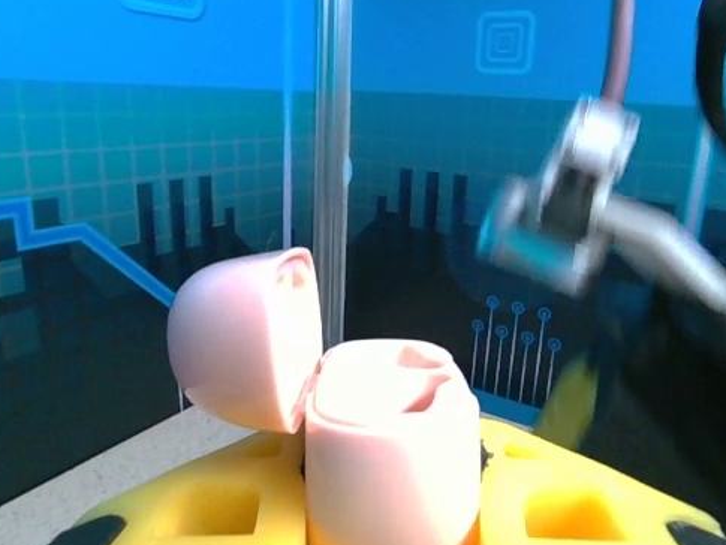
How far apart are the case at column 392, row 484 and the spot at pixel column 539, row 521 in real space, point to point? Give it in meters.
About 0.02 m

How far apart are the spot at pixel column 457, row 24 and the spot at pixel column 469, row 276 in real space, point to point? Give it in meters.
About 0.34 m

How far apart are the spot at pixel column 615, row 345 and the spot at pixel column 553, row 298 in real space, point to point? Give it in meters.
About 0.59 m

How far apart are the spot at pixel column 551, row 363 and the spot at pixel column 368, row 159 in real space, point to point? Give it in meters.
About 0.39 m

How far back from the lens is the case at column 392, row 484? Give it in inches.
About 2 in

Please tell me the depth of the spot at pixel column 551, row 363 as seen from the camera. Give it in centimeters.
About 78 cm

